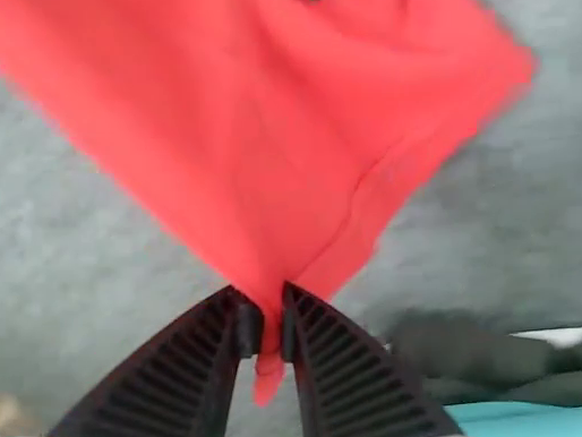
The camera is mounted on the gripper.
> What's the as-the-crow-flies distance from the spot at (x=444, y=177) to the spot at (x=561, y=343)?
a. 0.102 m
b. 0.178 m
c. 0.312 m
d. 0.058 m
a
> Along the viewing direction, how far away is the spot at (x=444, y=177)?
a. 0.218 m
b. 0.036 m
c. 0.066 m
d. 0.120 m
a
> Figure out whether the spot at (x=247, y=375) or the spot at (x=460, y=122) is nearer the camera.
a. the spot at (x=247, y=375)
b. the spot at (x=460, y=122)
b
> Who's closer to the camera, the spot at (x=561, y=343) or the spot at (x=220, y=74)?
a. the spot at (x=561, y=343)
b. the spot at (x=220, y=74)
b
